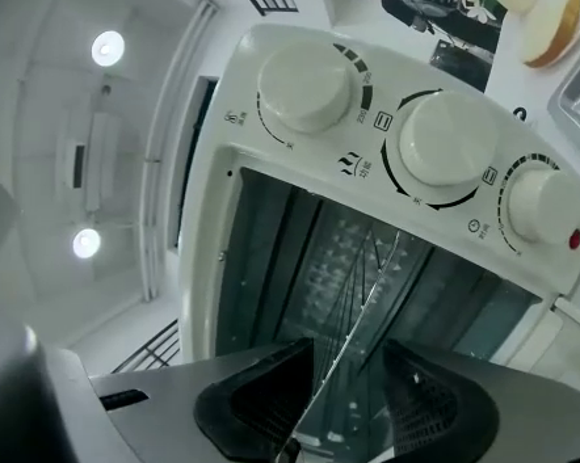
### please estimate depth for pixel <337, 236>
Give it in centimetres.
Looks like 33.7 centimetres.

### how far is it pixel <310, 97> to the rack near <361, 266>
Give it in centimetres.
Roughly 30.3 centimetres in a straight line.

